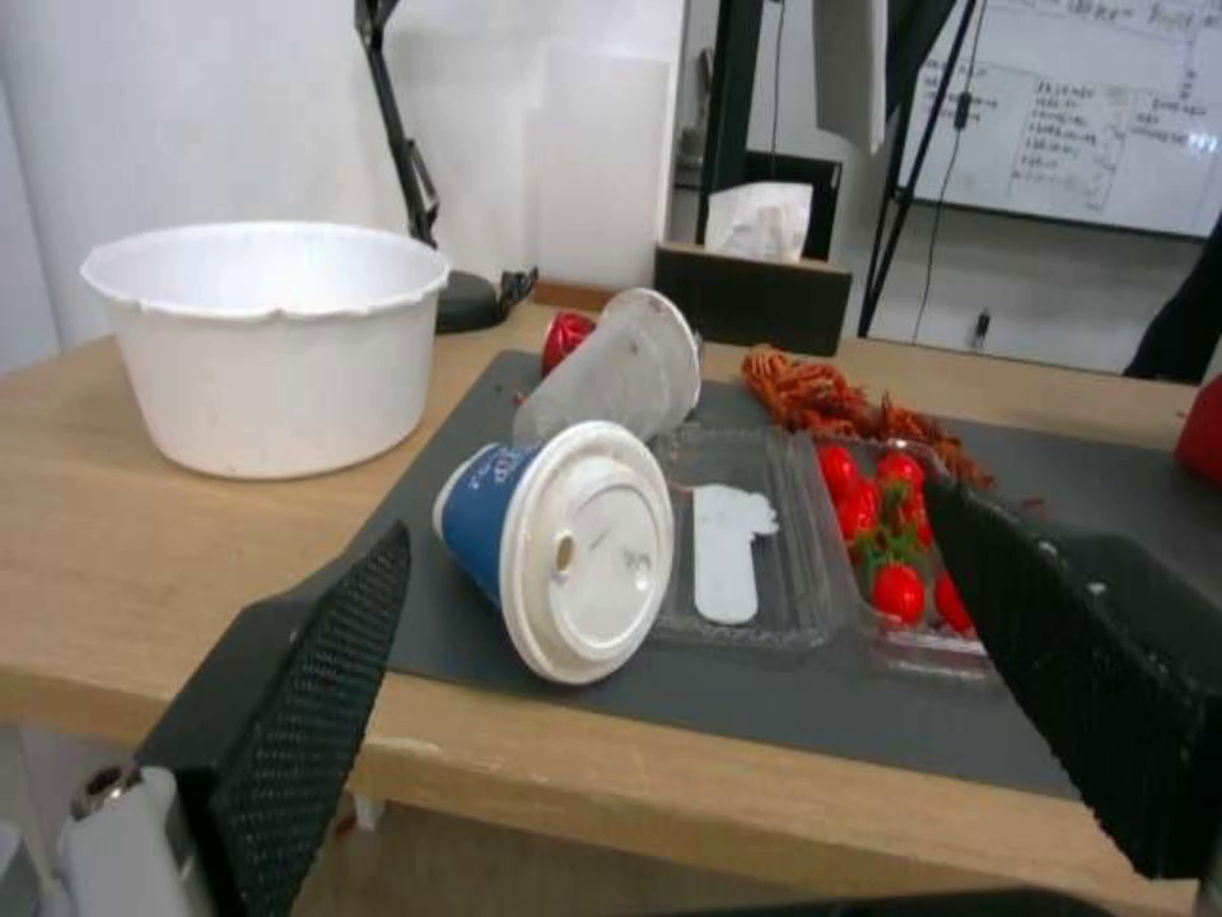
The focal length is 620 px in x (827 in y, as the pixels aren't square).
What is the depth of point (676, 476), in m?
0.44
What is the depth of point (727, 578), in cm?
34.6
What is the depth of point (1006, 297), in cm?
258.2
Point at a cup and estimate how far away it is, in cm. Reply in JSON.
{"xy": [630, 377], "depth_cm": 41.9}
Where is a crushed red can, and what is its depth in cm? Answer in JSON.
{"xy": [561, 326], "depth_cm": 53.7}
